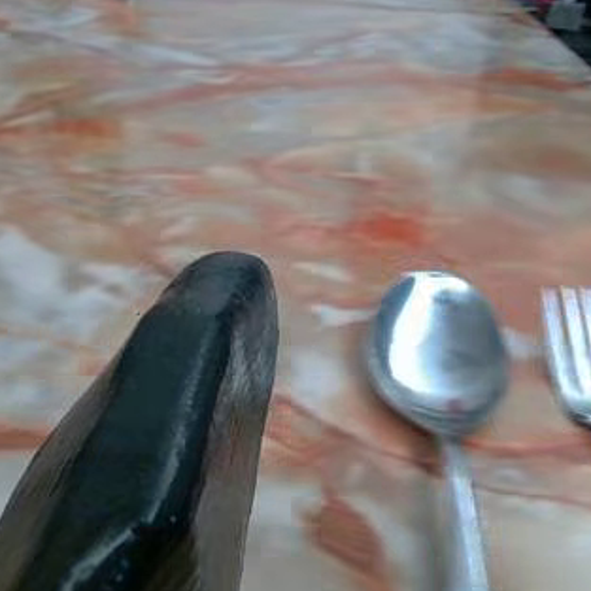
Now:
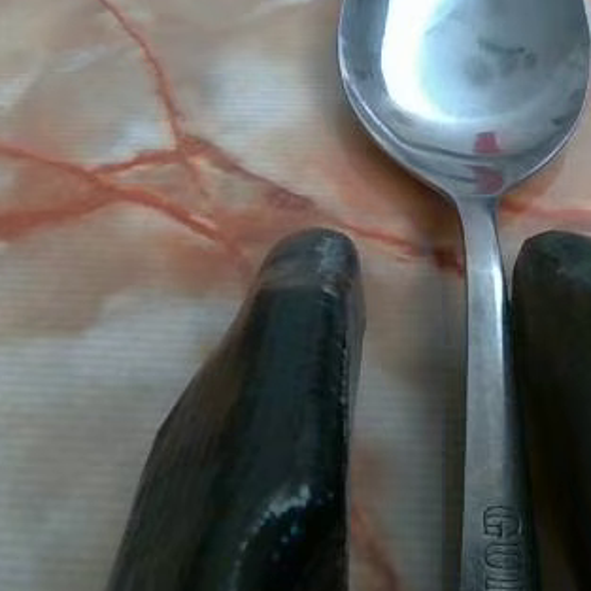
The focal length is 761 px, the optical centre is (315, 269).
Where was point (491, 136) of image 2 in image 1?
[455, 402]
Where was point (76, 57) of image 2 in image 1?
hidden
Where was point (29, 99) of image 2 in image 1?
hidden
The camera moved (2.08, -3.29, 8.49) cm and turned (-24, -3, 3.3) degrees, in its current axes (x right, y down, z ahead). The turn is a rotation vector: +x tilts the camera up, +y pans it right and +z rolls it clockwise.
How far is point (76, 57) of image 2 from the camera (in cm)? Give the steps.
In image 1: hidden, so can't triangulate
Depth by eye ~ 13.8 cm
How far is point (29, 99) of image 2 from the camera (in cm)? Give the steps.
In image 1: hidden, so can't triangulate
Depth by eye ~ 13.3 cm
